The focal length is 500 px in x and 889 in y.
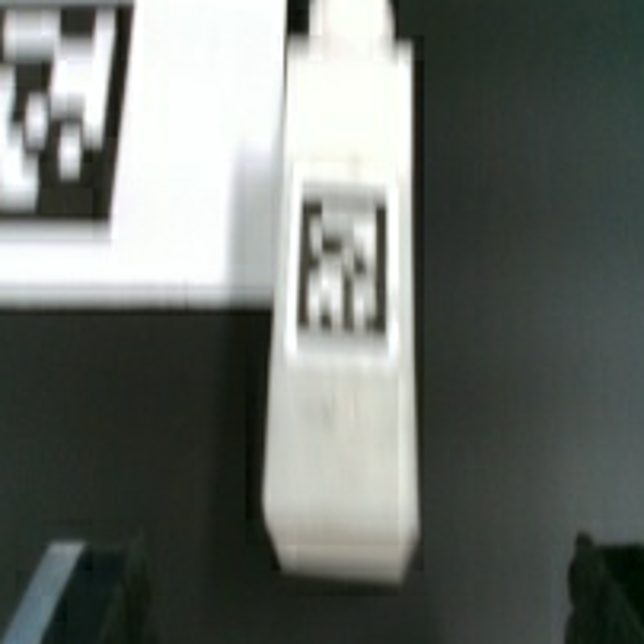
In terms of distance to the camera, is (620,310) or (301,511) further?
(620,310)

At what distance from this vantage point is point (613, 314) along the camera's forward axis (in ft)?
0.455

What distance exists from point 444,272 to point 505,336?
0.062ft

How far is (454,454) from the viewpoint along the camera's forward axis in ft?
0.430

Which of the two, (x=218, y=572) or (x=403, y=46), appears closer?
(x=218, y=572)

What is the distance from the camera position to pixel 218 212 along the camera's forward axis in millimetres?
148

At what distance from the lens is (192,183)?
0.151m

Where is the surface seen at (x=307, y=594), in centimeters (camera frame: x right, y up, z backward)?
(-0.4, -3.8, -12.4)

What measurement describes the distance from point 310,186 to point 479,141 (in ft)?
0.208

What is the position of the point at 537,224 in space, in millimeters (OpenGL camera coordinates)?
(62, 16, -145)

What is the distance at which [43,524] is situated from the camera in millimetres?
130

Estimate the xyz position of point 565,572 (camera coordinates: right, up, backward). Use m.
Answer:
(0.060, -0.035, -0.124)

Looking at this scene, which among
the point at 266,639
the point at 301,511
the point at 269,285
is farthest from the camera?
the point at 269,285

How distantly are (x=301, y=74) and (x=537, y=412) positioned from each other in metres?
0.079

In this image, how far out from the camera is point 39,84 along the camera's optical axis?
0.160 meters

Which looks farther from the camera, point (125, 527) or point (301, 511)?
point (125, 527)

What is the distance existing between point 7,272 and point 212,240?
58 millimetres

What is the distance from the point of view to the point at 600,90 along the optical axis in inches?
6.09

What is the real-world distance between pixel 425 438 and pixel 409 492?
0.113ft

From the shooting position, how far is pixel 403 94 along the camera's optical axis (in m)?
0.120

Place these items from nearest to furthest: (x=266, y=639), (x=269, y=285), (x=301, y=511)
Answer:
(x=301, y=511), (x=266, y=639), (x=269, y=285)

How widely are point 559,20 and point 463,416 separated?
83 millimetres

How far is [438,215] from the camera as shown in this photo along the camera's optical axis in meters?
0.147
